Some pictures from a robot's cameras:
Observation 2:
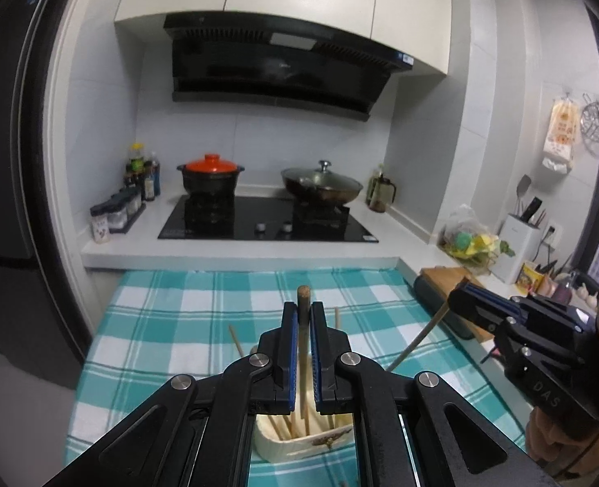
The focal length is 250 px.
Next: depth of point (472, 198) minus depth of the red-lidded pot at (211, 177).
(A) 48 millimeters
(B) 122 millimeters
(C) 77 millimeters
(B)
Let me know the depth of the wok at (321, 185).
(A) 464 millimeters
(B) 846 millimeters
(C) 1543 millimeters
(B)
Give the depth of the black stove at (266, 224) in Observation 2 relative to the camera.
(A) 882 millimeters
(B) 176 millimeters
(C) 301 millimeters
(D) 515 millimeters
(A)
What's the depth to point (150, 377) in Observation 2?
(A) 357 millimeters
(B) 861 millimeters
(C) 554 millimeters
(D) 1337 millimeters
(A)
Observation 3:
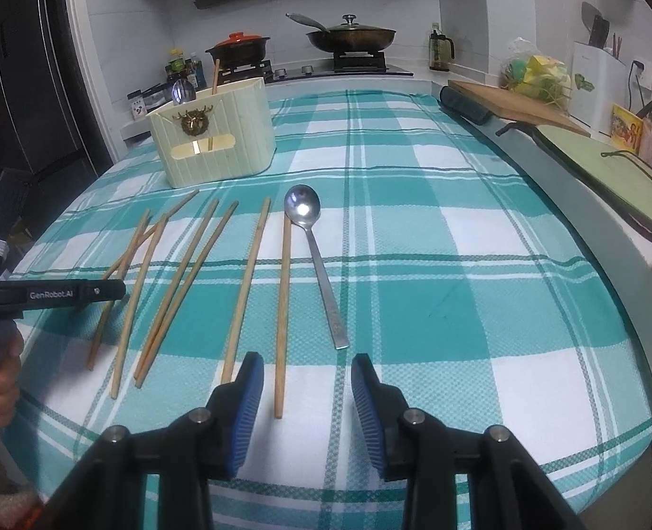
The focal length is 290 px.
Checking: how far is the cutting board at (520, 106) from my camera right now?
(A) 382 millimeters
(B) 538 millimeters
(A)
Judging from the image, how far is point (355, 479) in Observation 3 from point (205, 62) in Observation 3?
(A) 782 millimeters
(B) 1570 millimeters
(B)
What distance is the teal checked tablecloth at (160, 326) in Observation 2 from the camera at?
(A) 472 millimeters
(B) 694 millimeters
(A)
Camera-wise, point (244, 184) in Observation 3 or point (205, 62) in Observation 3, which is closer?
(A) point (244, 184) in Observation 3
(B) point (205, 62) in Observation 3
(A)
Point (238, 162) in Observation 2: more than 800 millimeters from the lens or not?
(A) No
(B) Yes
(B)
